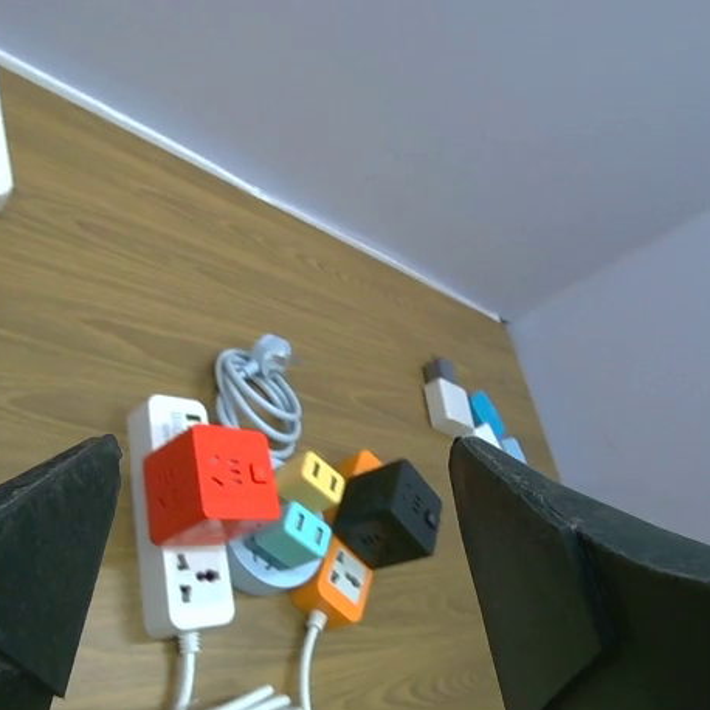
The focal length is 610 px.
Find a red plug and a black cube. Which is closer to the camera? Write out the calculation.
Red plug: pixel (213, 495), depth ~ 34.8 cm
Black cube: pixel (388, 518), depth ~ 44.8 cm
Comparison: 34.8 < 44.8
Closer: red plug
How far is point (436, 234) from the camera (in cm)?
82.8
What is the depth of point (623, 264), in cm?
94.0
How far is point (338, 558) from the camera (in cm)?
47.5
